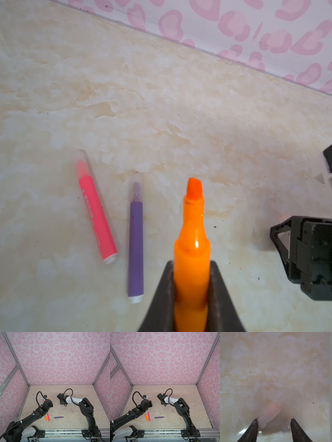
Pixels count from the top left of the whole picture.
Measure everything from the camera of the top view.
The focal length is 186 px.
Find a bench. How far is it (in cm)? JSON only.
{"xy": [190, 100], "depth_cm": 34.9}
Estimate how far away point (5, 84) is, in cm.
26.3
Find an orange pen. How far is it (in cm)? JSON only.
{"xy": [192, 227], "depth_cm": 7.0}
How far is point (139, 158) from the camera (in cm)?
26.8
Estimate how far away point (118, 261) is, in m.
0.208
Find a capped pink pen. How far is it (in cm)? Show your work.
Pixel: (96, 212)
Edge pixels: (79, 159), (111, 260)
Apparent size = √((111 − 79)² + (260 − 159)²) = 106 px
Real size ≈ 12.4 cm
Distance from the camera = focal length × real size / apparent size = 186 × 12.4 / 106 = 21.8 cm
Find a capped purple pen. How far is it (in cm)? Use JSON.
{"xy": [135, 243], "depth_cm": 20.9}
